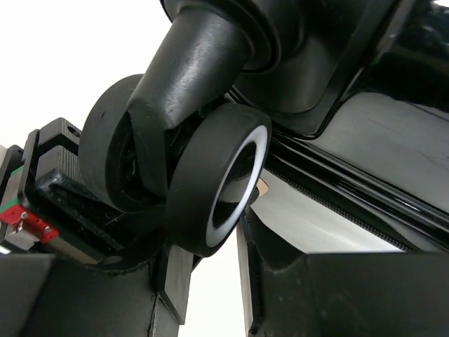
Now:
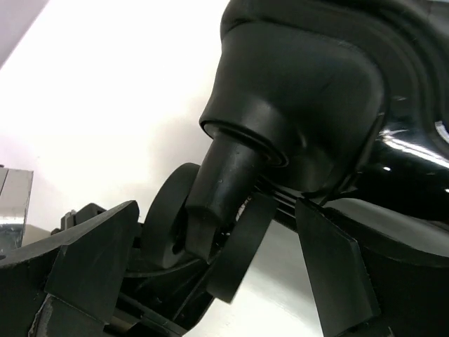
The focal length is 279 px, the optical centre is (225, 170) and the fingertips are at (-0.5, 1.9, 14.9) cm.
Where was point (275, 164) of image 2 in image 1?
[258, 68]
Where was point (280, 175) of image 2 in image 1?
[264, 93]
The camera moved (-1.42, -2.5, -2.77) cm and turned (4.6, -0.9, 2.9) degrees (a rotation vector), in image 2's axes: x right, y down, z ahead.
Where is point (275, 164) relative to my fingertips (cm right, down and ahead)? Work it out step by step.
In image 1: (258, 68)
Lens distortion: small
Corrected for the turn = (258, 68) rotated by (-4.6, 0.9, -2.9) degrees = (257, 91)
Shift in y = 91 − 164 = -73 px
Pixels from centre = 91 − 170 = -79 px
Depth = (focal length × move down − pixels from centre × move ahead) / shift = (279 × (-2.5) − (-79) × (-2.77)) / (-73) = (-697.5 − 218.83) / (-73) = -916.33 / (-73) = 12.6 cm
Right of the camera = (x − centre x) × depth / focal length = (275 − 225) × 12.6 / 279 = 2.3 cm
Down from the camera = (y − centre y) × depth / focal length = (164 − 170) × 12.6 / 279 = -0.3 cm
Offset = (right, down, depth) − fingertips = (2.3, -0.3, 12.6) − (-0.5, 1.9, 14.9) = (2.8, -2.2, -2.3) cm
Between the fingers? no
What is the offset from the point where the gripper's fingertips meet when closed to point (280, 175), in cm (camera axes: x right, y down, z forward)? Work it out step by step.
In image 1: (264, 93)
Lens distortion: small
Corrected for the turn = (264, 93) rotated by (-4.6, 0.9, -2.9) degrees = (264, 115)
Shift in y = 115 − 175 = -60 px
Pixels from centre = 115 − 170 = -55 px
Depth = (focal length × move down − pixels from centre × move ahead) / shift = (279 × (-2.5) − (-55) × (-2.77)) / (-60) = (-697.5 − 152.35) / (-60) = -849.85 / (-60) = 14.2 cm
Right of the camera = (x − centre x) × depth / focal length = (280 − 225) × 14.2 / 279 = 2.8 cm
Down from the camera = (y − centre y) × depth / focal length = (175 − 170) × 14.2 / 279 = 0.3 cm
Offset = (right, down, depth) − fingertips = (2.8, 0.3, 14.2) − (-0.5, 1.9, 14.9) = (3.3, -1.6, -0.7) cm
Between the fingers? maybe
